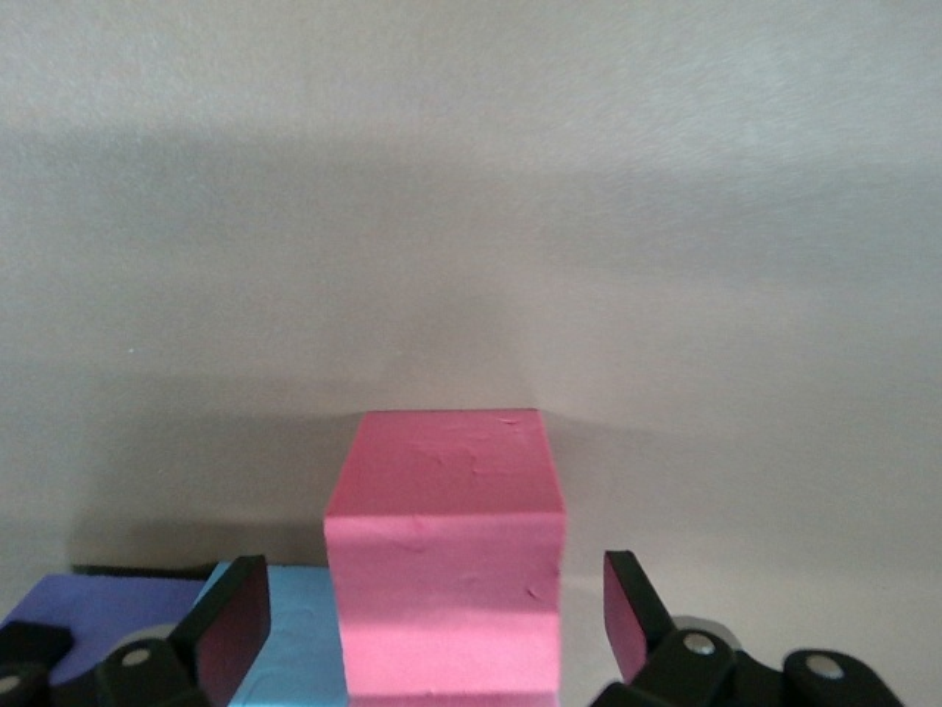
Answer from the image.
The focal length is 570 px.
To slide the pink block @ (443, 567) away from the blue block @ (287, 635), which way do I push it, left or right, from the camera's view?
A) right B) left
A)
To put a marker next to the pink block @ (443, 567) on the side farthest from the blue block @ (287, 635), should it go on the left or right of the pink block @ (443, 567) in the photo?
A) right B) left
A)
